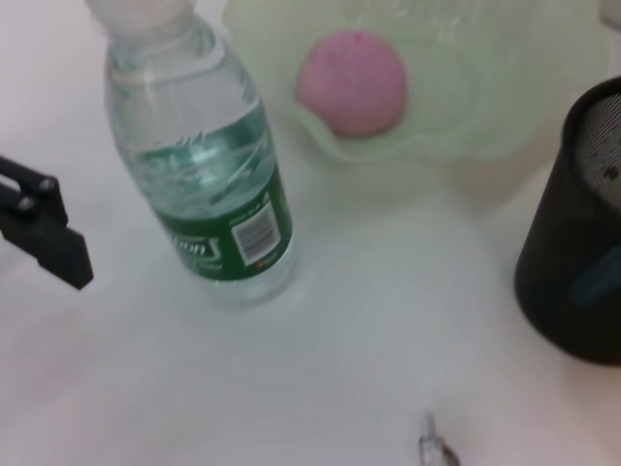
**What's the range from the camera to pixel [470, 31]? (Unit: centimetres) Roughly is fine.**
40 cm.

**Work out how far pixel [230, 387] is from pixel [470, 31]. (Unit: centimetres) Roughly is fine.**
28 cm.

**Give me the range from the camera to pixel [428, 53]. (Unit: centimetres) Roughly is fine.**
39 cm.

**What depth would a depth sensor at the camera report for pixel [407, 427]? (Unit: centimetres) Roughly is fine.**
26 cm.

**Check: pixel [467, 221] nearer than 10 cm to camera? Answer yes or no.**
No.

**please estimate depth for pixel [530, 422]
(Unit: centimetres) Roughly is fine.**
26 cm.

**Determine whether pixel [79, 166] or pixel [230, 387] is closer to the camera.**
Pixel [230, 387].

